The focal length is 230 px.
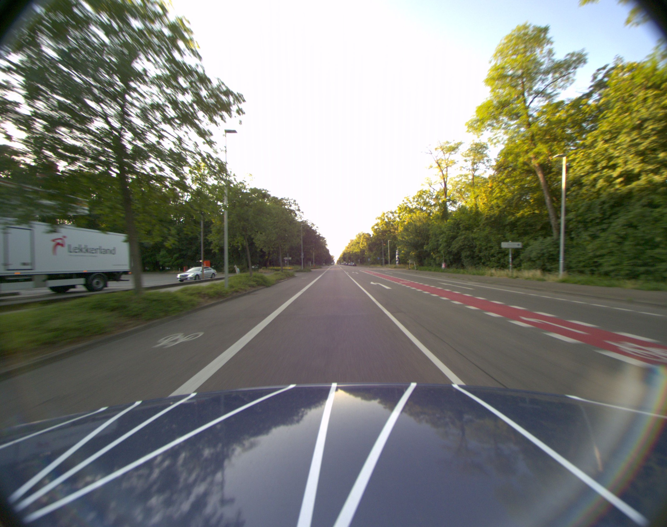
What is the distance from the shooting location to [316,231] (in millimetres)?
42826

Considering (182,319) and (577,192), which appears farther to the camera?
(577,192)

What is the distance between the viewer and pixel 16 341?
4.29 m

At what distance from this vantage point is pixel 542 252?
18.1m

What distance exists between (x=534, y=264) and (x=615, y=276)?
245 inches

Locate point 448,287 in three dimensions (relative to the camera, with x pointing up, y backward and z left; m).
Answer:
(-1.36, -14.62, -7.10)

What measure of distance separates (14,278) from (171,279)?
1944cm

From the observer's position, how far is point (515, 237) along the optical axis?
2266 cm

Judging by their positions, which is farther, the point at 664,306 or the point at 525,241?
the point at 525,241

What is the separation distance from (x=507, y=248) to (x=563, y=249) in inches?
272

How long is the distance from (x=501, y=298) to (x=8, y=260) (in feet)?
71.9

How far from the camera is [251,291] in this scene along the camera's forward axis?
45.6ft

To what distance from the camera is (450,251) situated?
104 feet

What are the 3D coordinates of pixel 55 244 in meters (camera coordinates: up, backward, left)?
(1.09, -12.06, 14.40)

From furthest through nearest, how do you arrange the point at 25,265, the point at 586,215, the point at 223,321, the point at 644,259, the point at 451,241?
the point at 451,241 > the point at 586,215 > the point at 644,259 > the point at 25,265 > the point at 223,321

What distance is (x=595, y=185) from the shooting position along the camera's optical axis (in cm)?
1631

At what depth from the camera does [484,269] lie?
26.1 meters

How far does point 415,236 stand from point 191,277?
37007 millimetres

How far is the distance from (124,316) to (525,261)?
2578 cm

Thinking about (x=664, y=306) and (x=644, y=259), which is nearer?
(x=664, y=306)

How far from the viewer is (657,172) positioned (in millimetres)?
13426

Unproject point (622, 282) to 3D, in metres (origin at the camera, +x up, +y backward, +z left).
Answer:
(-0.85, -12.42, -15.26)

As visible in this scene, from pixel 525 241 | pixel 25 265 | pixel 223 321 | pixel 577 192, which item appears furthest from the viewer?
pixel 525 241
